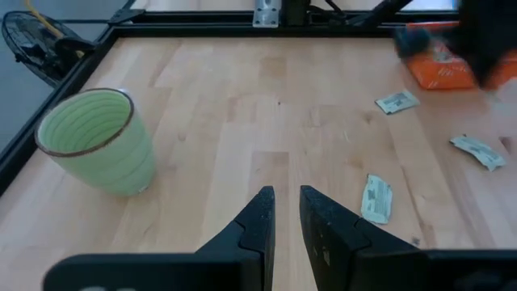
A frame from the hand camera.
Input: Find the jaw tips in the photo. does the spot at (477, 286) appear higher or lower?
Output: lower
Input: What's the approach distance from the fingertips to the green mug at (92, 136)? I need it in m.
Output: around 0.179 m
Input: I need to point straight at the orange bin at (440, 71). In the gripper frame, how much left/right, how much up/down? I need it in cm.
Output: right by 25.2 cm / up by 3.2 cm
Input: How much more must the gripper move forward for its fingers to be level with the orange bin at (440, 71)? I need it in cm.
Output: around 29.9 cm
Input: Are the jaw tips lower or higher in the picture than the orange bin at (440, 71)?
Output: lower
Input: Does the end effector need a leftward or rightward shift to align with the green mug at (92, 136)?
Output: left
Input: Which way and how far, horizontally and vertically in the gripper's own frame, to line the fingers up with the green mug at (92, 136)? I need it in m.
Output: left by 0.198 m / down by 0.031 m
